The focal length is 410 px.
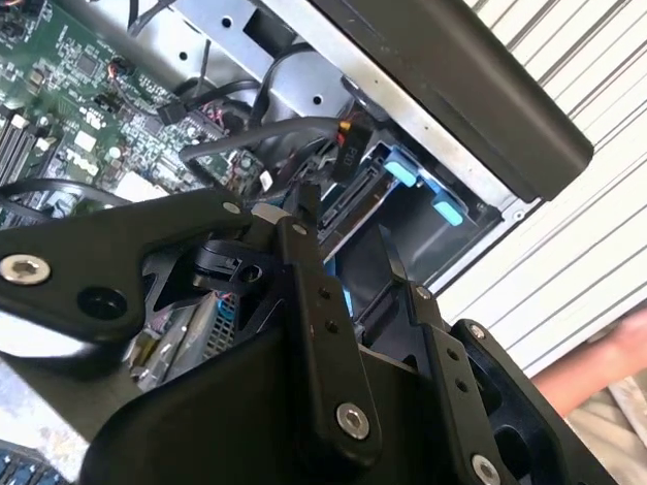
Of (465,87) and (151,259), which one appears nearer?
(151,259)

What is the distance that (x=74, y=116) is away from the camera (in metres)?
0.308

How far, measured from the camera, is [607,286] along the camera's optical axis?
40.7 cm

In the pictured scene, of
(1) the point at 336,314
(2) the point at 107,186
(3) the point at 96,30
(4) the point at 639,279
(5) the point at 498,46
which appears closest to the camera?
(1) the point at 336,314

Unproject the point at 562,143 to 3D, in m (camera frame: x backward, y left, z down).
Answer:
(-0.172, -0.102, -0.042)

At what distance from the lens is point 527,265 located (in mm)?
396

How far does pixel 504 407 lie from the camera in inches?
3.85

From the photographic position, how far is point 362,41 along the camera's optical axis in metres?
0.153

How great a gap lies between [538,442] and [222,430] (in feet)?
0.226

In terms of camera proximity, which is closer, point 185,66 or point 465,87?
point 465,87

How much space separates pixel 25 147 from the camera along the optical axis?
0.983ft

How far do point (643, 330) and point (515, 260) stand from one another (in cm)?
32.8

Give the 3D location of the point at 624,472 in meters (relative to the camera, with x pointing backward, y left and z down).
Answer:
(-0.604, -0.449, 0.342)

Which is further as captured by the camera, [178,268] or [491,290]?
[491,290]

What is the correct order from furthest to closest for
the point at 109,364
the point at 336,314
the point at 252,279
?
the point at 252,279 → the point at 336,314 → the point at 109,364

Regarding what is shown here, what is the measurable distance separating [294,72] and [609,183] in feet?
0.987

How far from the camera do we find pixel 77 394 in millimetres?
60

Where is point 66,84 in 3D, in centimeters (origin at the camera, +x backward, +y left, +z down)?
(-29.8, 19.0, -11.7)

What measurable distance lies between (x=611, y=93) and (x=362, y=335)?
329 mm

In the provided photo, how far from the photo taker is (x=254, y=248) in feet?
0.346

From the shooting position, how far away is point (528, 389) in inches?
3.85

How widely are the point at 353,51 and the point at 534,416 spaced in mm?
133

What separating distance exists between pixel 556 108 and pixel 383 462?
0.539ft
